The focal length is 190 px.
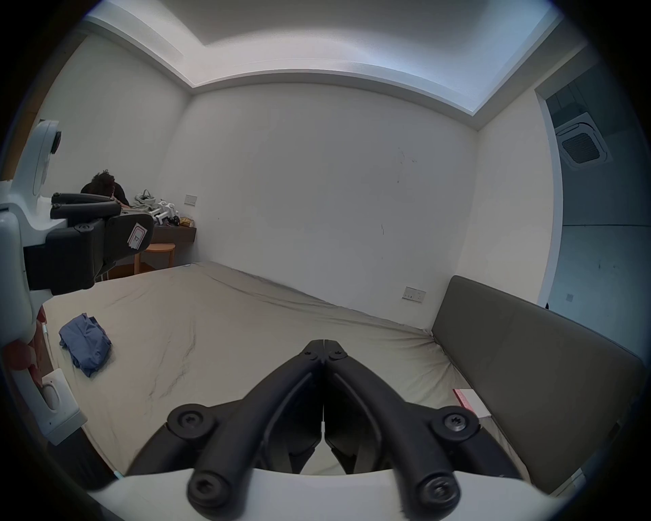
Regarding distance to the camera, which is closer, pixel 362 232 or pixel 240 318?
pixel 240 318

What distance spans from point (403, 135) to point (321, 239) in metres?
1.07

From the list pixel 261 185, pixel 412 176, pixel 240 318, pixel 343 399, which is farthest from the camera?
pixel 261 185

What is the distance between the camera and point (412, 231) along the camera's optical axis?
131.3 centimetres

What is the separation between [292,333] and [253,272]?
2.623 feet

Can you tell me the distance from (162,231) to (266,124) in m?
1.26

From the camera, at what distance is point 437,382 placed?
2.303 ft

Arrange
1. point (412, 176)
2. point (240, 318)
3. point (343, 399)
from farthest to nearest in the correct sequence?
point (412, 176)
point (240, 318)
point (343, 399)

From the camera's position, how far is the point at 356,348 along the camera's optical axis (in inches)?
35.51

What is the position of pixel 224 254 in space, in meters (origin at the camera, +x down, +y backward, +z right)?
(-0.053, -1.536, -0.885)

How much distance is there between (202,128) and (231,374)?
2253 mm

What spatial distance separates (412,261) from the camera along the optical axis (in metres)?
1.33

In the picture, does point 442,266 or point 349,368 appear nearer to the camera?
point 349,368

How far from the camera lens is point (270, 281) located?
4.891ft

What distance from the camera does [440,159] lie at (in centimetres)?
121.3

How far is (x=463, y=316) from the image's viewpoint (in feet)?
3.20

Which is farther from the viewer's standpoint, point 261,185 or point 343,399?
point 261,185

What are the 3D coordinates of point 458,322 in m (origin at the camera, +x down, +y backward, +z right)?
(0.395, -1.012, 0.856)

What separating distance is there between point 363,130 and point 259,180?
933 mm

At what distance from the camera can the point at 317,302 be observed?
1394 mm

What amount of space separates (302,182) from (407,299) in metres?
1.20

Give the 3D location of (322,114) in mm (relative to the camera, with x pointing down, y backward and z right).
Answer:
(-1220, -1302, -22)

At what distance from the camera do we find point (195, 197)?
153.2cm
